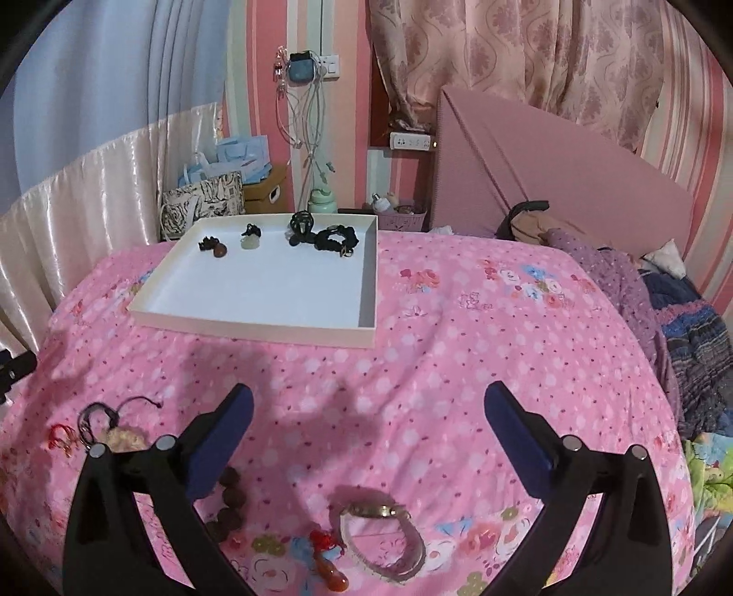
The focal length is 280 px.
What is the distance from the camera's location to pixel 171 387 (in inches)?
9.55

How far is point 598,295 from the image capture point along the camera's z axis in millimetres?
374

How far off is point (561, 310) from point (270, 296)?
1.332ft

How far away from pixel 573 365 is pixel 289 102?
1084mm

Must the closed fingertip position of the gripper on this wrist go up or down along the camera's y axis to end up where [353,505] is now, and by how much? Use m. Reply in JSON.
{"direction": "down", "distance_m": 0.106}

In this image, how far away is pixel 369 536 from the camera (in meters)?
0.160

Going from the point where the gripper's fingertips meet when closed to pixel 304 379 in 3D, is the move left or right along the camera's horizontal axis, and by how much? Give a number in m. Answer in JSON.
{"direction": "left", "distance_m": 0.063}

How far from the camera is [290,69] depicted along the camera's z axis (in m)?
0.690

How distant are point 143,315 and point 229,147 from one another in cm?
80.2

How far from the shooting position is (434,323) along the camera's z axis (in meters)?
0.322

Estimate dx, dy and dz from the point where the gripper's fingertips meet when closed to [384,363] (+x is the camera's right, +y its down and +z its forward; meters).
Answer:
(0.017, 0.028, 0.155)

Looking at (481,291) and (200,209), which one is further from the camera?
(200,209)

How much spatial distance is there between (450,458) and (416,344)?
0.426ft

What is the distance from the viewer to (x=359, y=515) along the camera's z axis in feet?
0.506

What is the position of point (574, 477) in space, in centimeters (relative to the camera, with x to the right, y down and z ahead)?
(5.3, 4.6, 4.7)

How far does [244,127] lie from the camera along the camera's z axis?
84.4 centimetres

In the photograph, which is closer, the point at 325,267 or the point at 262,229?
the point at 325,267

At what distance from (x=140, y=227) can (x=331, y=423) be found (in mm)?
619

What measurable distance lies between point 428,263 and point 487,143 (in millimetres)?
711

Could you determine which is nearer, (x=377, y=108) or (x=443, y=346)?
(x=443, y=346)

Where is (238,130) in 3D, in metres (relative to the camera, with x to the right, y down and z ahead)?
(-0.489, -0.646, 0.849)

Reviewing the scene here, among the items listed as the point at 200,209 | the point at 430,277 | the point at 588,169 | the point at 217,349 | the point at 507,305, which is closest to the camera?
the point at 217,349

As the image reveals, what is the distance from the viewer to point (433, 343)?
0.977 feet

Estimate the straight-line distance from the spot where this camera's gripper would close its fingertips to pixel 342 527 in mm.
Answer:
127

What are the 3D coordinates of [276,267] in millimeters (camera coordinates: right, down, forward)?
(-131, -49, 394)

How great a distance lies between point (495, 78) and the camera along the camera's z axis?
70.4 cm

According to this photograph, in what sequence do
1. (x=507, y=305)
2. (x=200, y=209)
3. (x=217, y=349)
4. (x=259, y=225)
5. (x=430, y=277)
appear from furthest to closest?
(x=200, y=209) → (x=259, y=225) → (x=430, y=277) → (x=507, y=305) → (x=217, y=349)
